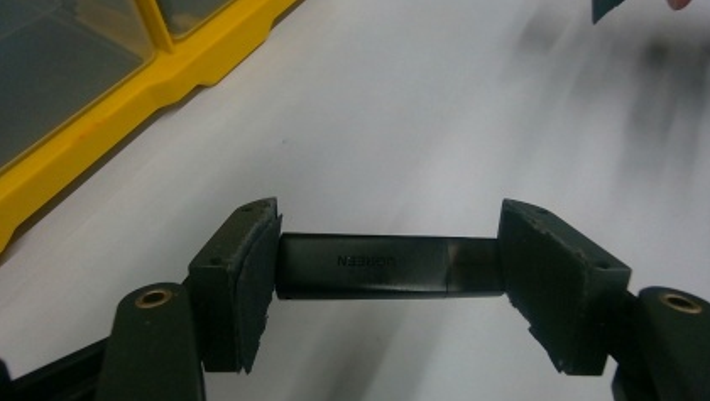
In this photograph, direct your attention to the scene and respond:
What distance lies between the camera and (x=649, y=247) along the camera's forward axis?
17.8cm

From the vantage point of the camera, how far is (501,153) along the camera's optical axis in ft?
0.657

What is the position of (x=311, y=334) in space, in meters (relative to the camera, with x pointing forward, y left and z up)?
(0.145, 0.017, -0.053)

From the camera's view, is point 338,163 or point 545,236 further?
point 338,163

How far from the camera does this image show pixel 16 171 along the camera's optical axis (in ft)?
0.457

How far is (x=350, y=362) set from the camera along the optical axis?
141 mm

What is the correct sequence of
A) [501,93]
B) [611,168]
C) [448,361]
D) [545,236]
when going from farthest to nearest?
[501,93], [611,168], [448,361], [545,236]

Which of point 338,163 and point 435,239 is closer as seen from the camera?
point 435,239

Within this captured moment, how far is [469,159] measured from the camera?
0.196 meters

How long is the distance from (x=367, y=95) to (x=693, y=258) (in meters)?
0.185

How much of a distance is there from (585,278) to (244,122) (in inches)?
6.81

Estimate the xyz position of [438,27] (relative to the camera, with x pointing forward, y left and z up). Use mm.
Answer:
(250, -57, 118)

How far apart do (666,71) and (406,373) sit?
268 mm

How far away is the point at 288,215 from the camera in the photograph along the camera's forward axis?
170 millimetres

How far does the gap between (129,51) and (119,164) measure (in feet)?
0.171

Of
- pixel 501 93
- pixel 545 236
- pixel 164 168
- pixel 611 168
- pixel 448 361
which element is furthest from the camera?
pixel 501 93

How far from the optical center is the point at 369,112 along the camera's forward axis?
0.678ft

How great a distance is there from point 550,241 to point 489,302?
3.66 inches

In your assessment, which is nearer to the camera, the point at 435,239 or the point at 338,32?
the point at 435,239

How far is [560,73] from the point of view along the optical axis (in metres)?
0.238

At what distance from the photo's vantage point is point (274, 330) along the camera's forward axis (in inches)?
5.70

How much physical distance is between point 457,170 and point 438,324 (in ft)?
0.264

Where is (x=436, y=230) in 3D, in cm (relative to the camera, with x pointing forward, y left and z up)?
(17.3, -3.9, -1.4)
